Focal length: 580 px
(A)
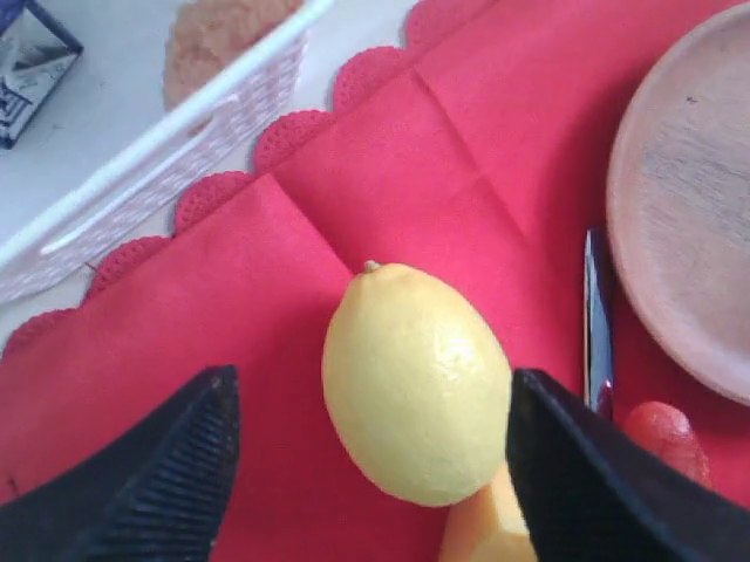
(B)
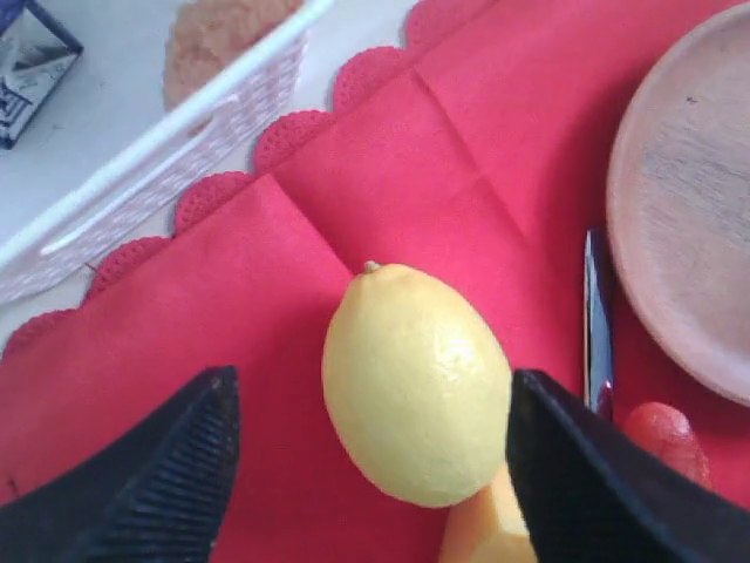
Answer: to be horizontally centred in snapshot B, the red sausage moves left.
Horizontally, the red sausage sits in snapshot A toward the right.
